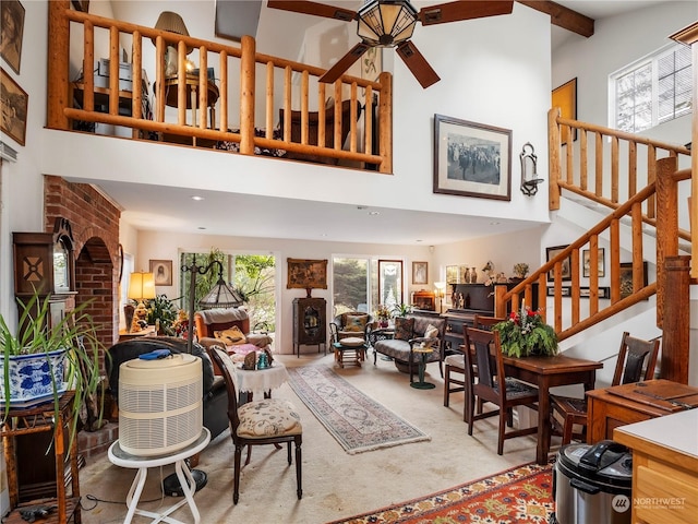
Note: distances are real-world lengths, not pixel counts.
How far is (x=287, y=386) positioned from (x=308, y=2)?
4420 millimetres

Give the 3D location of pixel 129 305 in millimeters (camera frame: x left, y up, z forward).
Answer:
(2996, -587, 5219)

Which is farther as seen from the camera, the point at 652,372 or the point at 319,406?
the point at 319,406

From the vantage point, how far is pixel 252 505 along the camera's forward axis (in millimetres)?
2469

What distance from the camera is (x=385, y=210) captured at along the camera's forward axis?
13.5ft

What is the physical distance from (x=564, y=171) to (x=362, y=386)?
171 inches

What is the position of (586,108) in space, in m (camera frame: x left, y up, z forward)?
(-3.73, 2.41, 6.02)

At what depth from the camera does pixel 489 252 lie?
656 centimetres

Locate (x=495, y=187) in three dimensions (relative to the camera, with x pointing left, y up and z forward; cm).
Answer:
(-173, 88, 452)

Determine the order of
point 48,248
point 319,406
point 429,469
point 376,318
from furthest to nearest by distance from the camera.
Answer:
point 376,318 → point 319,406 → point 429,469 → point 48,248

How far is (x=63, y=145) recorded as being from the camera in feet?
9.21

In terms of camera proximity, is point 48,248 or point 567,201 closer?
point 48,248

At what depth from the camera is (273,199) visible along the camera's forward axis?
356 centimetres

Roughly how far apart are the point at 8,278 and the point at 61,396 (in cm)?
92

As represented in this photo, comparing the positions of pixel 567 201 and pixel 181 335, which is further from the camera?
pixel 181 335

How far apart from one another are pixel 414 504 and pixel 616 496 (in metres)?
1.32

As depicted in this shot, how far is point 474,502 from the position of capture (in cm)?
249

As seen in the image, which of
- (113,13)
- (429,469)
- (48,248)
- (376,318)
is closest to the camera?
(48,248)

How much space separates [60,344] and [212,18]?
5504mm

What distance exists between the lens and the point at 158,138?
3.77 meters

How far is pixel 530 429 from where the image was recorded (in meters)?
3.12

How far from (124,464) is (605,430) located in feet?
7.82

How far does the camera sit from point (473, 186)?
4.37 metres
